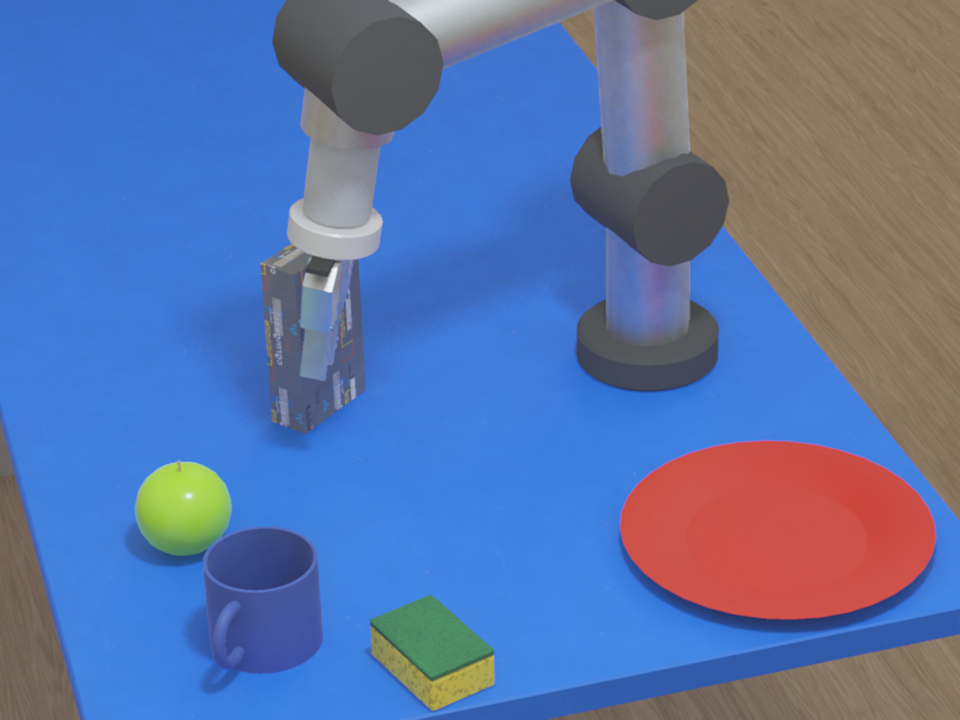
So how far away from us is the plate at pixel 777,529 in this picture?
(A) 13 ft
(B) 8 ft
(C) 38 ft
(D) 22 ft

(B) 8 ft

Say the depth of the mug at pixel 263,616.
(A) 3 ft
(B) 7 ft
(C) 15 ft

(B) 7 ft

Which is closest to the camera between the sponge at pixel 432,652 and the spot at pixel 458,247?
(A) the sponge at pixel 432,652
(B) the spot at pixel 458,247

(A) the sponge at pixel 432,652

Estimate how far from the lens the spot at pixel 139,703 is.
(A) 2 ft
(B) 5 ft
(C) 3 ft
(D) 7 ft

(D) 7 ft

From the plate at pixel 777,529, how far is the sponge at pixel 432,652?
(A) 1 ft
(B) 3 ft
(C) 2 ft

(A) 1 ft

